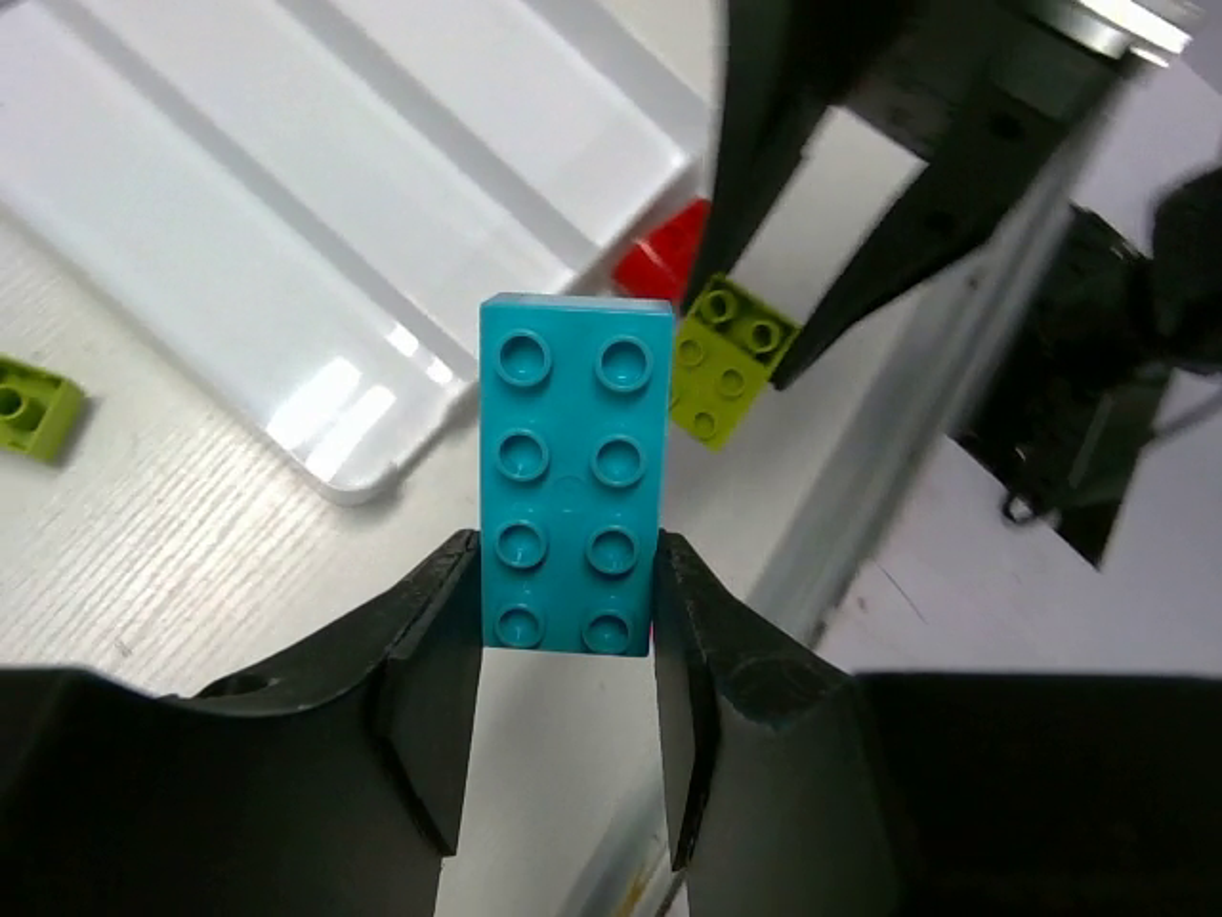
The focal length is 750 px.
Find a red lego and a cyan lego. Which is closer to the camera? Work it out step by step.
Red lego: at (655, 268), depth ~ 34.6 cm
Cyan lego: at (575, 367), depth ~ 12.1 cm
Comparison: 12.1 < 34.6
Closer: cyan lego
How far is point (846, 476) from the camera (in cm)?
39.3
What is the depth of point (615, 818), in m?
0.321
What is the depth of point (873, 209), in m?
0.437
